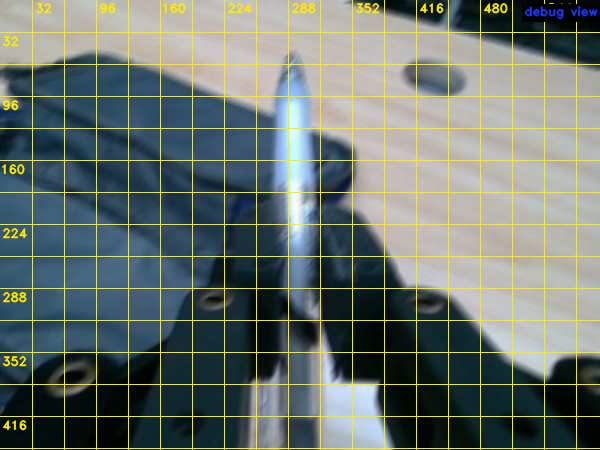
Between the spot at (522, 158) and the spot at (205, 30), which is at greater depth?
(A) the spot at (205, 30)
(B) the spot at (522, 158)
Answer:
A
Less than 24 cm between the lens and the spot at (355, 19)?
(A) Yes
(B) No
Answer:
B
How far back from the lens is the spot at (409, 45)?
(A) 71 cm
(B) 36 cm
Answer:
B
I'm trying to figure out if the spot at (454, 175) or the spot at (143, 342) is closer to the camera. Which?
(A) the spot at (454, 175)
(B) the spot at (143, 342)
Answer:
B
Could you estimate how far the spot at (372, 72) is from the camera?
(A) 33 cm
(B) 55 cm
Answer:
A
